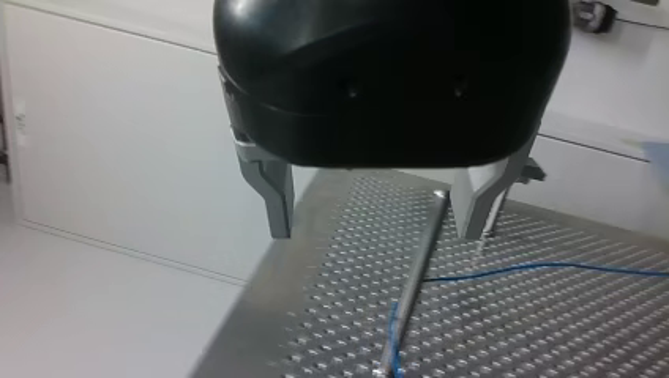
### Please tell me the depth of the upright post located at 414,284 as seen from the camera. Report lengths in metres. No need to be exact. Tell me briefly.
0.3 m or so.

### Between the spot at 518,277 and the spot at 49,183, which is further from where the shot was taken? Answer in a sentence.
The spot at 49,183 is farther.

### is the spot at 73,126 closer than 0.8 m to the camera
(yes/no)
no

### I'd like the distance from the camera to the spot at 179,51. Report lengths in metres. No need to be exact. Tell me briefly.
Estimated at 1.2 m.

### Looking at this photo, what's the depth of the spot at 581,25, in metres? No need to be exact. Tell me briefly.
Roughly 1.2 m from the viewpoint.

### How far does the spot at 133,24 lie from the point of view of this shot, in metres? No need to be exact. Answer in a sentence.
I'd estimate 1.3 m.

